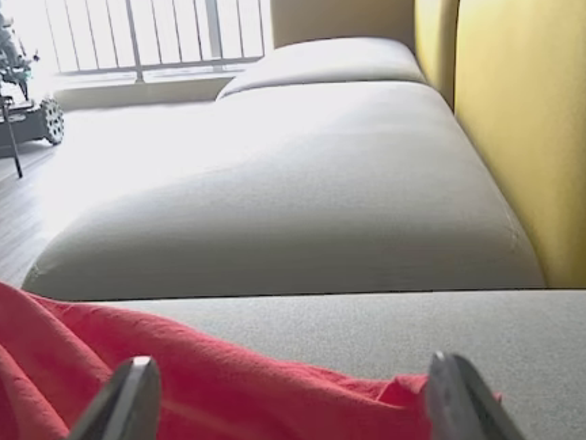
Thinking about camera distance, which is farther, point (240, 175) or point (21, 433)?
point (240, 175)

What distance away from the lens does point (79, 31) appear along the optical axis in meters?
3.457

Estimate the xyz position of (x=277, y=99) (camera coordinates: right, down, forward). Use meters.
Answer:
(-0.029, -0.233, 1.333)

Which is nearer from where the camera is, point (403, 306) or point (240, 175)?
point (403, 306)

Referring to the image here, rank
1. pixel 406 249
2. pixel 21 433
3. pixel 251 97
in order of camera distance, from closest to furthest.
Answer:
pixel 21 433 < pixel 406 249 < pixel 251 97

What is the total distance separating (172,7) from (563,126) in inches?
119.06

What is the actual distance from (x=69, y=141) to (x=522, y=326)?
262.5 centimetres

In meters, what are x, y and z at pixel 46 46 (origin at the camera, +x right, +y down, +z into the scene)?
(-1.268, -0.889, 3.498)

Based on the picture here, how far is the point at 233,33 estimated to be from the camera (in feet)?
11.094

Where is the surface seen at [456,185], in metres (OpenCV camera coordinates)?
(0.193, -0.039, 0.800)

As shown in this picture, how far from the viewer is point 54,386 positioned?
0.967 ft

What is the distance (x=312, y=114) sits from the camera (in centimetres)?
115.5

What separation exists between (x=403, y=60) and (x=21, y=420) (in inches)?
66.88

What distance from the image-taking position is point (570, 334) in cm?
41.0

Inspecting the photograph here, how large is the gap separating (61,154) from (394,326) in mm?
2415

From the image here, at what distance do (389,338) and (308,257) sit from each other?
0.266 metres

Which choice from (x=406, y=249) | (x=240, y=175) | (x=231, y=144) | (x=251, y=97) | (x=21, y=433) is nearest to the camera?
(x=21, y=433)

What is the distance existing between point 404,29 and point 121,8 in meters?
1.652

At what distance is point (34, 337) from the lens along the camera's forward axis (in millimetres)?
314

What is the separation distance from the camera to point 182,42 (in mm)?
3416

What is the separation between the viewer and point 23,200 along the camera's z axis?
211.0cm

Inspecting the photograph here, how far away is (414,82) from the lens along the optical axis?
160.9cm
